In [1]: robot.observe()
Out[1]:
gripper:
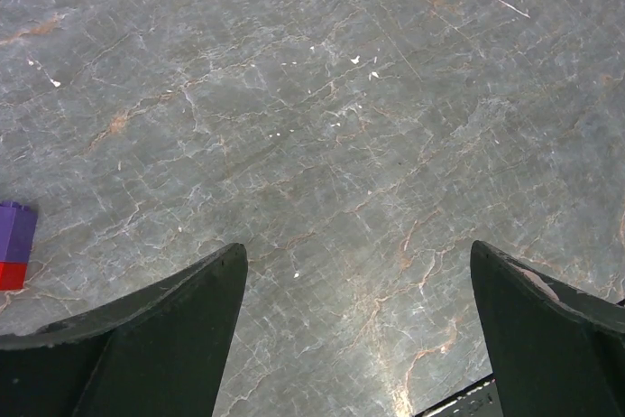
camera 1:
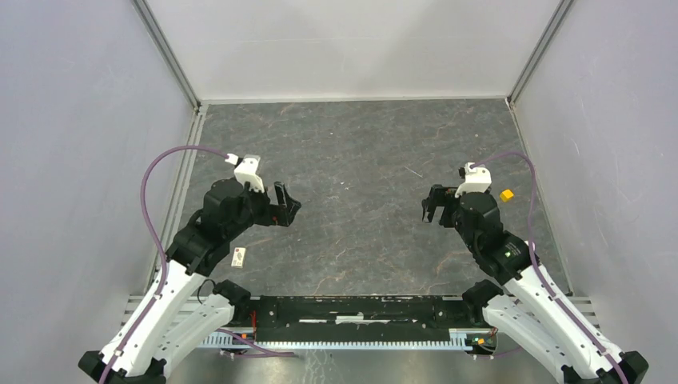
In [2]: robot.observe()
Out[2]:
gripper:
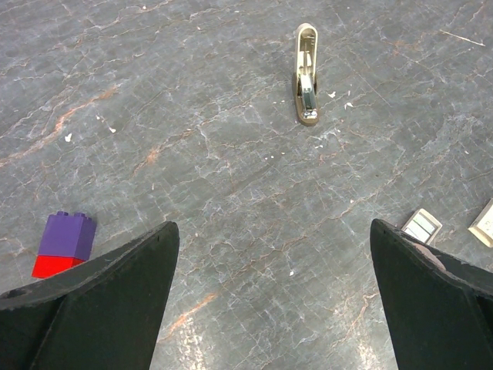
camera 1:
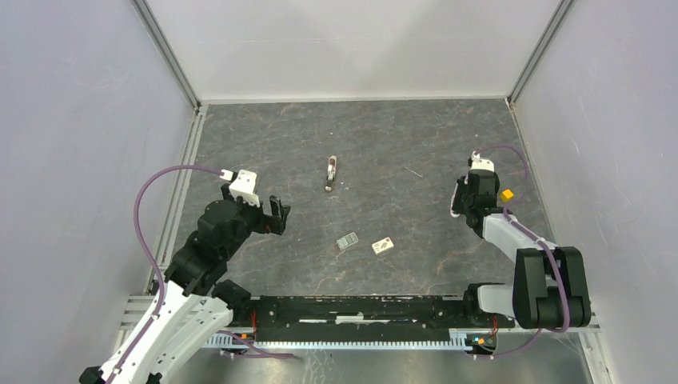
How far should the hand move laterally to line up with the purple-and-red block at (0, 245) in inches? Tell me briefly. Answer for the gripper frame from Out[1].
Probably 9.6 inches to the left.

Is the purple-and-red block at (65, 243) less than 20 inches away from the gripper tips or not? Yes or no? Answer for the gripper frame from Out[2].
Yes.

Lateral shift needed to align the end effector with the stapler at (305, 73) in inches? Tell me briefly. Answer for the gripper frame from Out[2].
Should be 1.5 inches to the right.

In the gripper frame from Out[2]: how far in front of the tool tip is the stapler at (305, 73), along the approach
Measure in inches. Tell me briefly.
10.8 inches.

